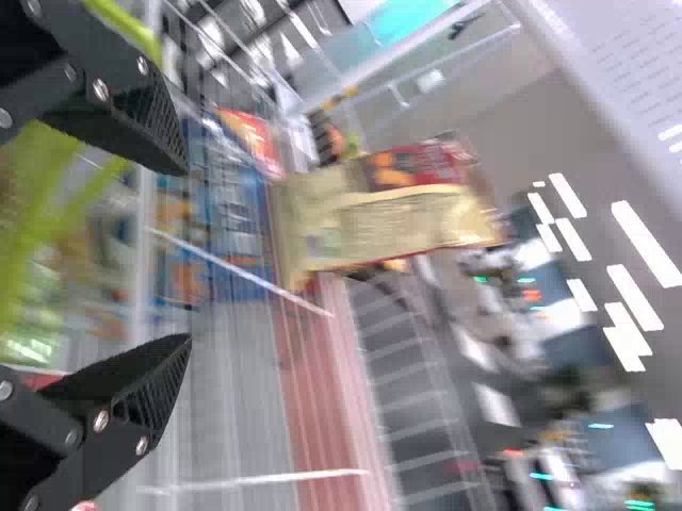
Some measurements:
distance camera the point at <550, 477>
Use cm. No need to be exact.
It's roughly 374 cm from the lens.

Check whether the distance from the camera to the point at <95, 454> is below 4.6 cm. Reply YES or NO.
NO

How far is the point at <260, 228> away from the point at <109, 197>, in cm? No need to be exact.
About 20 cm apart.

